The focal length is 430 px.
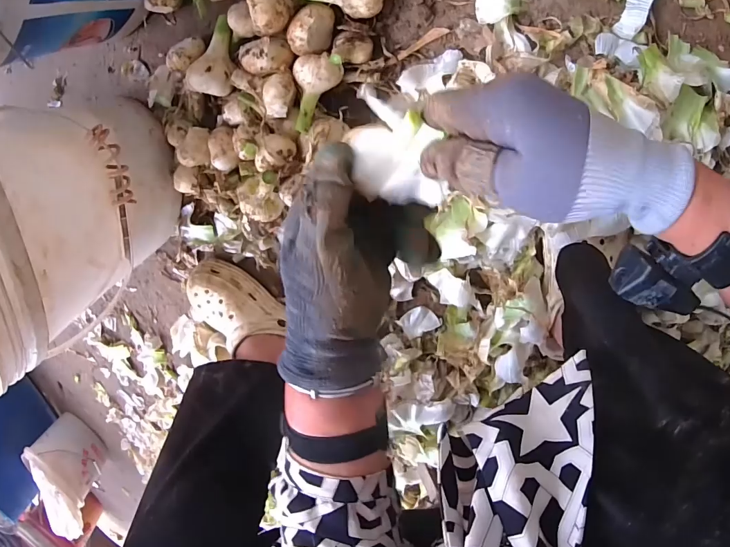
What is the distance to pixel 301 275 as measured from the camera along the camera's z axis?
0.761 ft

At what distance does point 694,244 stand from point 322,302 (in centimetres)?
20.8

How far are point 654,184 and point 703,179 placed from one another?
0.03 m

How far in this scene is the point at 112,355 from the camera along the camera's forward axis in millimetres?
788

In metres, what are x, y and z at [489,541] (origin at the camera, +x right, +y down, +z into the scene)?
(0.051, 0.122, 0.159)

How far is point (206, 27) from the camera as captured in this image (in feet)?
1.52

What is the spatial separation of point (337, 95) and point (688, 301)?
408 mm

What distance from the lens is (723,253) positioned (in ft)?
0.56

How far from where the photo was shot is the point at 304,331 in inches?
9.75

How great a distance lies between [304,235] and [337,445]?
14.2cm

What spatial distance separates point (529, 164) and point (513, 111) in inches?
1.04

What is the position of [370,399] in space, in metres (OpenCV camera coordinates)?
(0.002, 0.085, 0.281)

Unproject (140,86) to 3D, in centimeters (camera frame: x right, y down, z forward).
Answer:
(-34.0, -26.1, 52.0)

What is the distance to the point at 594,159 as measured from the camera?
16.8cm

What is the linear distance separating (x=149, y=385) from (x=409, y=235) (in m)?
0.79

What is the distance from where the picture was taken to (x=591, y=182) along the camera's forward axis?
0.17m

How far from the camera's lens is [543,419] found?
207 mm

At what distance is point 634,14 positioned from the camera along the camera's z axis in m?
0.33
